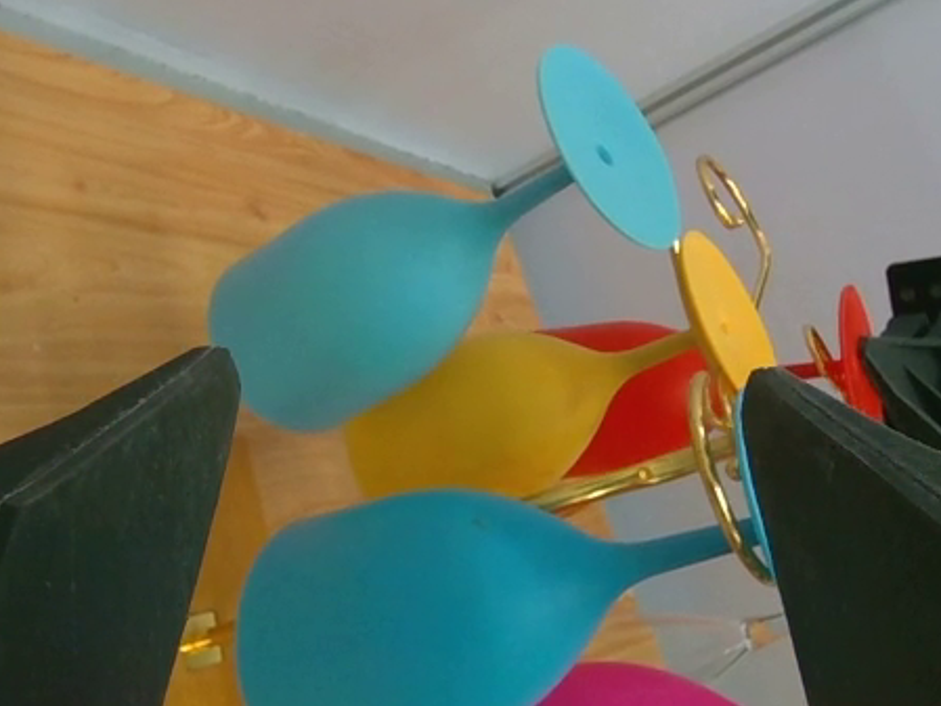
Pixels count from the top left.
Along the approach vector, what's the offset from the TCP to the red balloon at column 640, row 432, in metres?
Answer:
0.115 metres
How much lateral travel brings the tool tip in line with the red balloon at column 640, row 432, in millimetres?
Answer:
right by 65 millimetres
